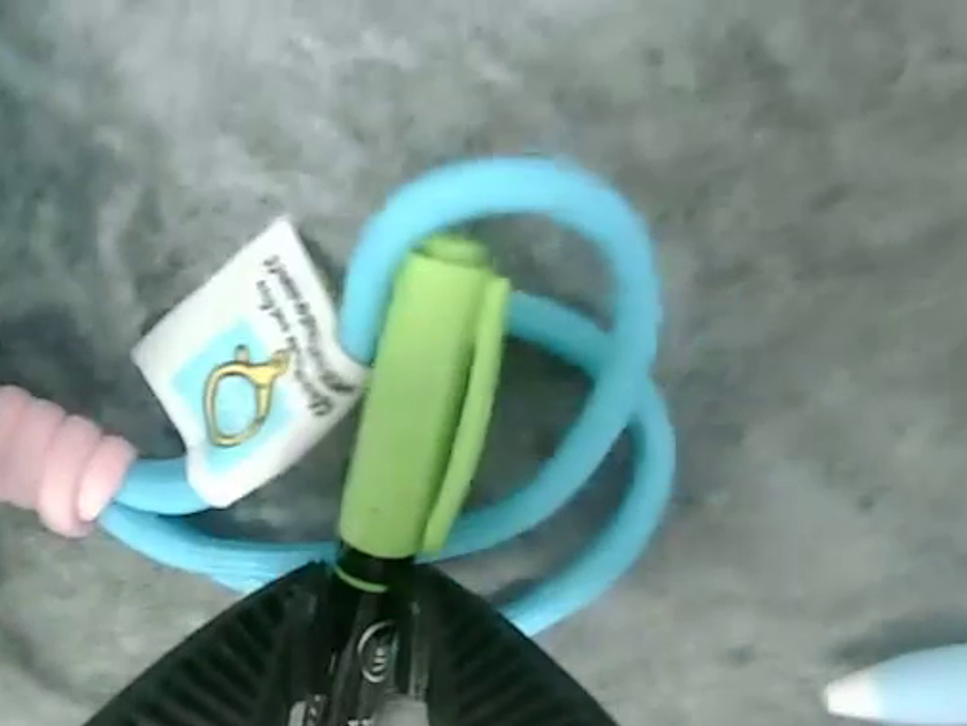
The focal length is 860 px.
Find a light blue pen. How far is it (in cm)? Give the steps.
Position in the image: (926, 688)
Edge pixels: (915, 652), (918, 724)
Apparent span = √((918 − 915)² + (724 − 652)²) = 72 px
Actual span ≈ 1.0 cm
Distance = focal length × actual span ÷ apparent span = 860 × 1.0 ÷ 72 = 11.9 cm
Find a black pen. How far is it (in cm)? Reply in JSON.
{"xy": [412, 408], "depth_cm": 11.0}
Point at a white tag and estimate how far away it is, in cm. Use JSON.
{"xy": [252, 364], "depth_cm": 11.8}
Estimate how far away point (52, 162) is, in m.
0.118
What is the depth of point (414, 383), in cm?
10.9
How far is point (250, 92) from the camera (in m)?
0.113
